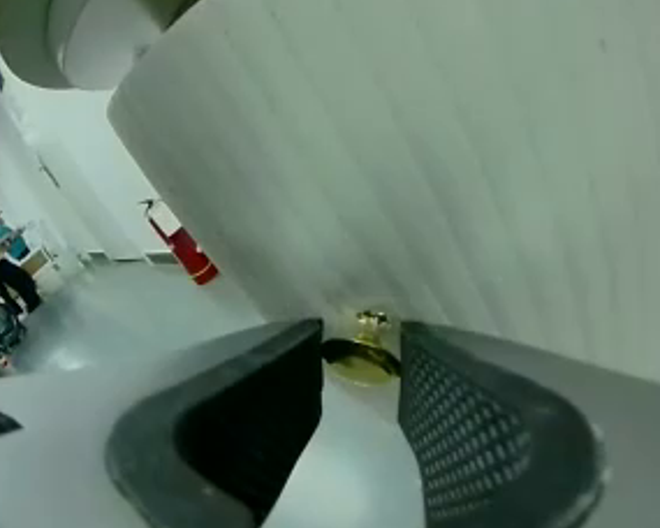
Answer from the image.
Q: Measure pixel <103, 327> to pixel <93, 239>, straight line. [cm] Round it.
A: It's about 142 centimetres.
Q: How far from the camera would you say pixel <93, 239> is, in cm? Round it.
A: Depth: 308 centimetres.
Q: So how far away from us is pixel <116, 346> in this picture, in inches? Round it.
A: I'd say 71 inches.
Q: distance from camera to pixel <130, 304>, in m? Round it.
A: Close to 2.13 metres.
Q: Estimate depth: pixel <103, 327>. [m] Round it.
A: 2.09 metres or so.
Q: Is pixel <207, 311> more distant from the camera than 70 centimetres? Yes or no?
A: Yes.
